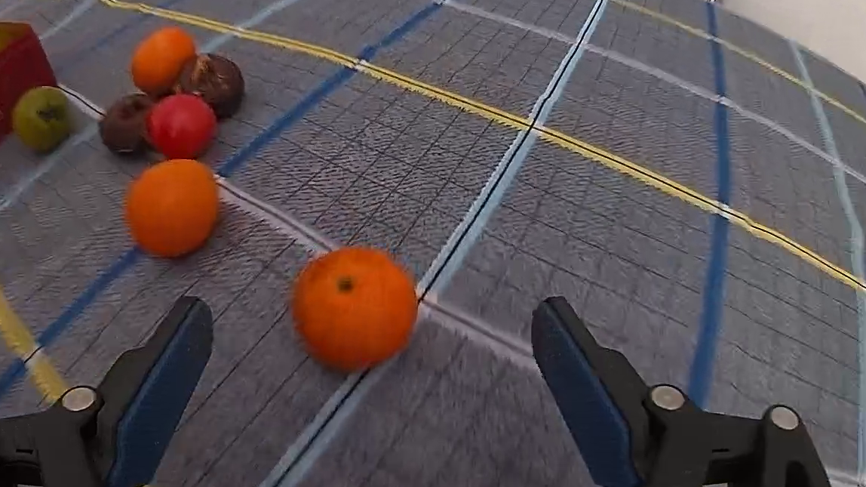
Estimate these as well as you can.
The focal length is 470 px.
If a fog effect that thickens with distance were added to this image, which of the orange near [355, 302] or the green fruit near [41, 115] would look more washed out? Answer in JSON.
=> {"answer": "the green fruit"}
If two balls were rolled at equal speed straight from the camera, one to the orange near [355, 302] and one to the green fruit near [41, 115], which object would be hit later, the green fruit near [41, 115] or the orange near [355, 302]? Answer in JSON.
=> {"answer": "the green fruit"}
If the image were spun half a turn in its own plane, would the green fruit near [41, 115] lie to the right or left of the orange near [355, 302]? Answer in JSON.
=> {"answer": "right"}
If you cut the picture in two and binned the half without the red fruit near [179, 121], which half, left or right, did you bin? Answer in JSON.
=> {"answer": "right"}
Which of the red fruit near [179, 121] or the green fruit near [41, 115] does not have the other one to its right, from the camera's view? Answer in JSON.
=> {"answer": "the red fruit"}
